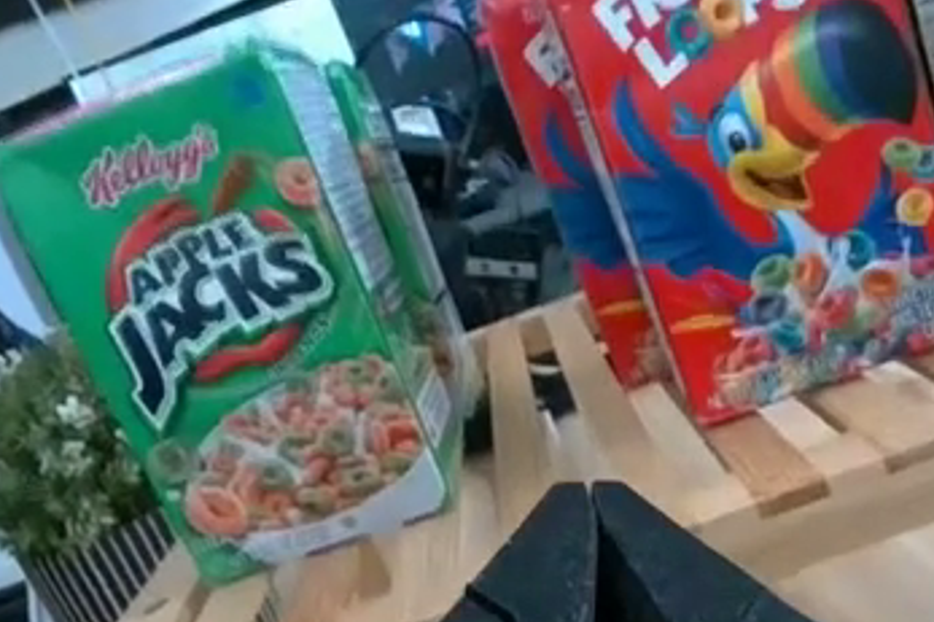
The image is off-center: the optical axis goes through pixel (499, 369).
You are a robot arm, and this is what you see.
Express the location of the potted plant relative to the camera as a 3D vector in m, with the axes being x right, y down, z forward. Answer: (-0.273, 0.069, 0.504)
